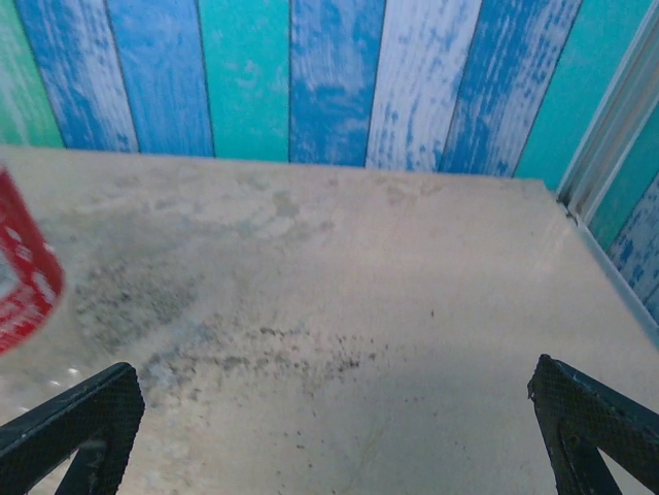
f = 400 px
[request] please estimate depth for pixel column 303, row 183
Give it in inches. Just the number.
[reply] 18.3
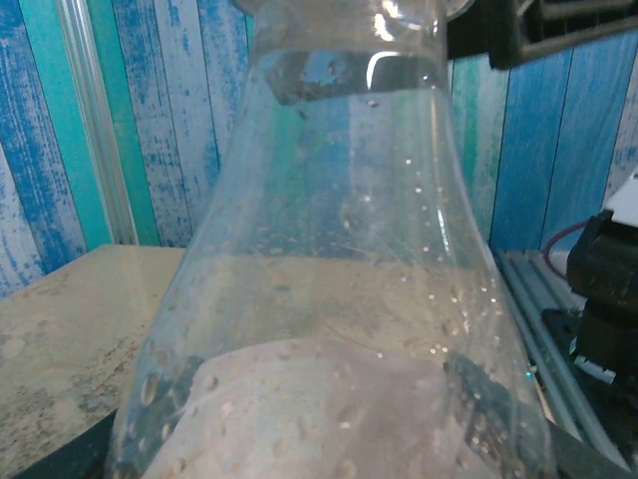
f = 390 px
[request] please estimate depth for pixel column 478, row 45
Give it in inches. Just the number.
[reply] 5.4
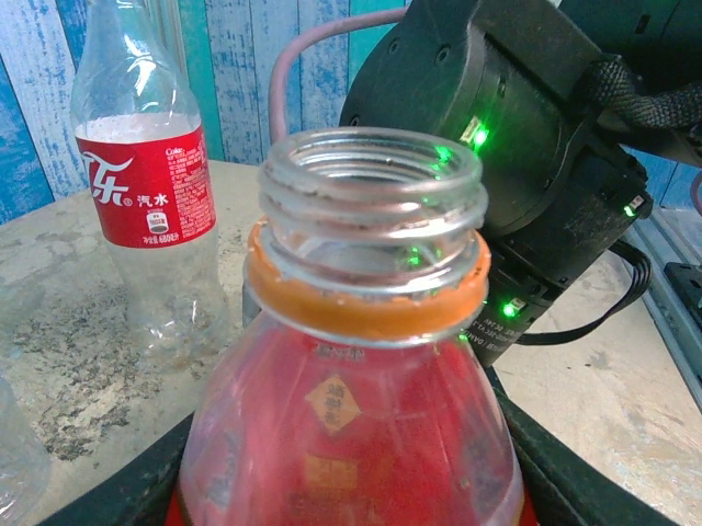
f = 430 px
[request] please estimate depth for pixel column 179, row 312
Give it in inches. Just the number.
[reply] 11.9
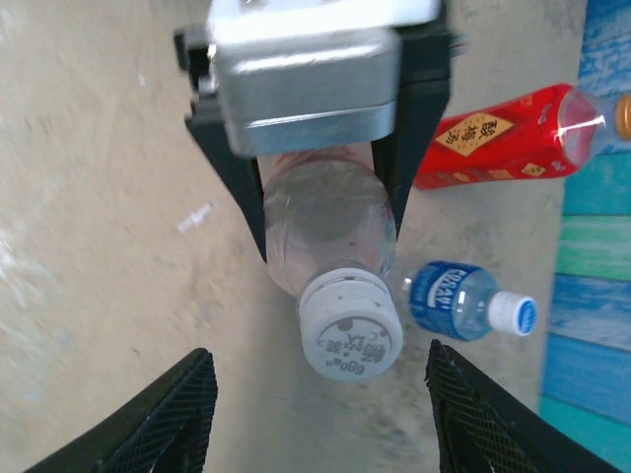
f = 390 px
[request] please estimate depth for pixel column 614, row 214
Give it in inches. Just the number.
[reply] 22.1
